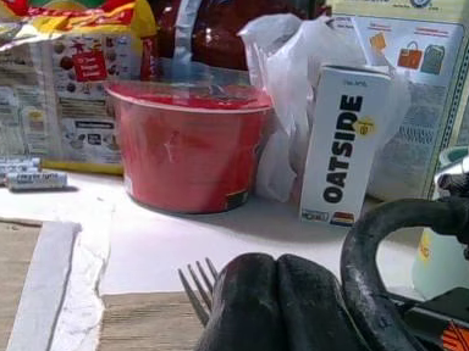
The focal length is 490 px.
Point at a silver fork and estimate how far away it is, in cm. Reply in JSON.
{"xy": [199, 296], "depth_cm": 28.0}
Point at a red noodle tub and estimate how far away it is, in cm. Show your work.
Pixel: (188, 137)
Opposite edges: (120, 145), (255, 151)
Span in the image = √((255 − 120)² + (151 − 145)²) = 135 px
Physical span ≈ 10.4 cm
Depth = focal length × physical span ÷ span in the image = 490 × 10.4 ÷ 135 = 37.7 cm
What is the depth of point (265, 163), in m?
0.390
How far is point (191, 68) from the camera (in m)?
0.462
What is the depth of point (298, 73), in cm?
33.8
